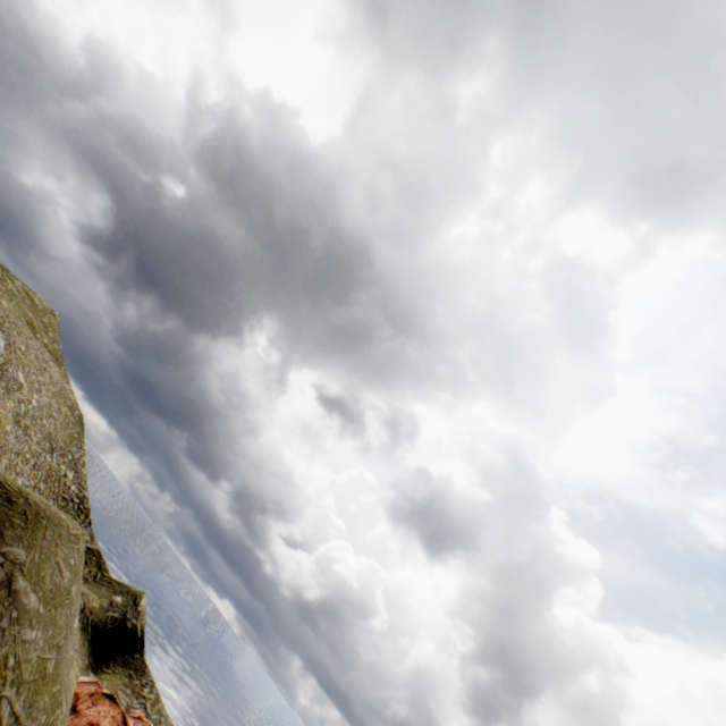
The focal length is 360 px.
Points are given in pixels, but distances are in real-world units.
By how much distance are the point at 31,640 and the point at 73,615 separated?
406 centimetres

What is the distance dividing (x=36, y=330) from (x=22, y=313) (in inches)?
143

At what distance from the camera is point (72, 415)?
5141 centimetres

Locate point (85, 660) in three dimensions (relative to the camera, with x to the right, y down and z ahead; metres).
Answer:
(-22.31, 23.96, 29.20)

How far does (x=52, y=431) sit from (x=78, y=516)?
35.4ft

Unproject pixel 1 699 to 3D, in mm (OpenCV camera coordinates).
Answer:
(-15093, 14050, 15164)

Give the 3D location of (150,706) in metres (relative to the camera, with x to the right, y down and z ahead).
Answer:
(-18.10, 29.20, 30.89)

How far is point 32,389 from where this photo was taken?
1677 inches

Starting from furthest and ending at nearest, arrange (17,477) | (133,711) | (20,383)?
1. (20,383)
2. (17,477)
3. (133,711)

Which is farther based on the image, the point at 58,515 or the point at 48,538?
the point at 58,515

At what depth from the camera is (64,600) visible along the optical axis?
19.7 metres

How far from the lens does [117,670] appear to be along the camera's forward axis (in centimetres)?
3138

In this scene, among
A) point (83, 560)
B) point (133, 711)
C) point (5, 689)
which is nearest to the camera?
point (5, 689)

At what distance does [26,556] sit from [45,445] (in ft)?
101

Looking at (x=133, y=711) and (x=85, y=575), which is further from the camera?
(x=85, y=575)

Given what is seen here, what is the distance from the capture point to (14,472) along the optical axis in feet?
117

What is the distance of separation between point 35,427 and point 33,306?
3466 cm

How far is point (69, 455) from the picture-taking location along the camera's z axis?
46.5 meters

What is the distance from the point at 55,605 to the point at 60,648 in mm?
2150

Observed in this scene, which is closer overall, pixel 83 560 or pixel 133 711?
pixel 83 560

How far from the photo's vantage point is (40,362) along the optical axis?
46656 millimetres

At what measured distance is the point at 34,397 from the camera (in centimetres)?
4259

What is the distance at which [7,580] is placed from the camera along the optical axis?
16.7 m
